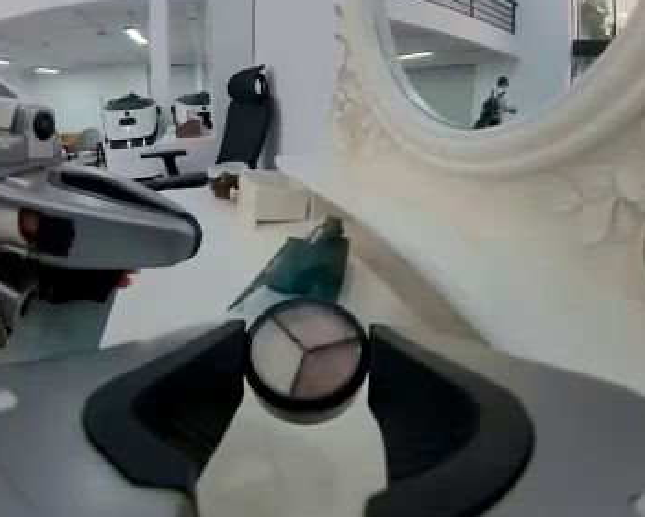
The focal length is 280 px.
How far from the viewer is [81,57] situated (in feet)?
8.09

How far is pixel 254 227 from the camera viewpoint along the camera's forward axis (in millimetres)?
457

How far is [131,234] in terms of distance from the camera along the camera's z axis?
0.378 ft

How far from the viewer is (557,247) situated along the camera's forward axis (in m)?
0.21

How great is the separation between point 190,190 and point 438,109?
1.906 feet

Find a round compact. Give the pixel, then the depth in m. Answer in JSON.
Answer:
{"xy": [305, 356], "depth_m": 0.110}

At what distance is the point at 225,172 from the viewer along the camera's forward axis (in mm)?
546

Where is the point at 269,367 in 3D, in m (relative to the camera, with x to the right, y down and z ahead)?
(-0.020, 0.042, 0.105)

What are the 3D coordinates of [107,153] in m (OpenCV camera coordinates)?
(-1.951, -0.846, 1.963)

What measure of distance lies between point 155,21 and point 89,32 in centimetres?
163.5

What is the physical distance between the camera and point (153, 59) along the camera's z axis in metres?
2.20

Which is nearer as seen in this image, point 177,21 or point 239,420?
point 239,420

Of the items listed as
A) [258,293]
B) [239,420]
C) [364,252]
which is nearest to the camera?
[239,420]

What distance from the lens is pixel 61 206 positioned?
0.309 ft

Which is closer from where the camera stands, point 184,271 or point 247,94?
point 184,271

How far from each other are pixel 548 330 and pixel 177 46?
4.17 m

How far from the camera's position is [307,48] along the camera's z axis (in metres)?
0.63

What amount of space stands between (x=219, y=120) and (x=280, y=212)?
1277mm
